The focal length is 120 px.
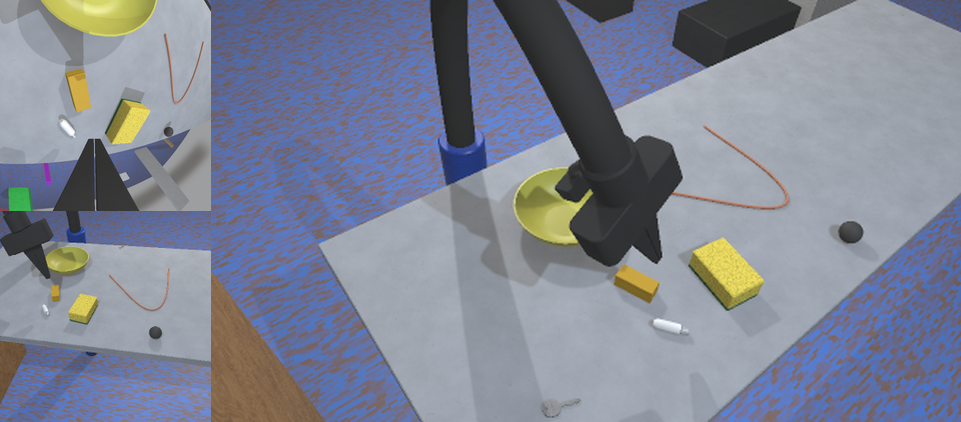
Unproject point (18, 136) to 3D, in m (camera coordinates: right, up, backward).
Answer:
(-0.178, -0.065, -0.205)

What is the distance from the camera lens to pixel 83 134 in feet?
0.909

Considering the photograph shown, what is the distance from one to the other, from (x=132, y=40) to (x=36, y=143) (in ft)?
0.959

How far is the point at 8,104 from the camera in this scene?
167 millimetres

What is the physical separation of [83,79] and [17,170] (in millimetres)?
2088

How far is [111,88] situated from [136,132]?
13.0 centimetres

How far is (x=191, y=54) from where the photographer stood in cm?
30.7

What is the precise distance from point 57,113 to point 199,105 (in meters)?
0.686

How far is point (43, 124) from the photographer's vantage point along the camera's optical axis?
8.63 inches

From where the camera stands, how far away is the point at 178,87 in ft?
1.159

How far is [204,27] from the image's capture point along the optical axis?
0.910ft

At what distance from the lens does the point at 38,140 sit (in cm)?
23.2

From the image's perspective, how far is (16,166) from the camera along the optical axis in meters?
1.346

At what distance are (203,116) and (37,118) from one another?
3.300 feet

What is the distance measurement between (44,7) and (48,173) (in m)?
1.700

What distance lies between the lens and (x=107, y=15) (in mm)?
157

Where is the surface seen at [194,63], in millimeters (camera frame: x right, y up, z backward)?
(310, 143, -336)

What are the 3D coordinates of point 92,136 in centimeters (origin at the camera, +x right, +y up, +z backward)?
(-3.0, -7.6, -29.4)
